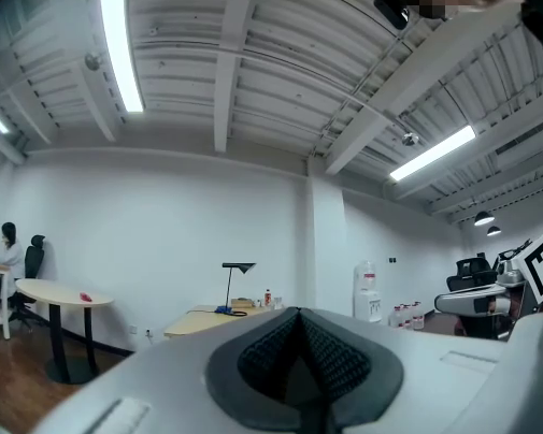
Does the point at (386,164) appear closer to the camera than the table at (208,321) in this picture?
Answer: No.
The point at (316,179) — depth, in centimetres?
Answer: 235.8 centimetres.
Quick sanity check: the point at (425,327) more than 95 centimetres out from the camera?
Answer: Yes.
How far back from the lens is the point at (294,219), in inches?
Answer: 90.6 inches.
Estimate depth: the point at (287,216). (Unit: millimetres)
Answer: 2290 millimetres.
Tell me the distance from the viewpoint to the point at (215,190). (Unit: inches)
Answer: 84.3 inches.
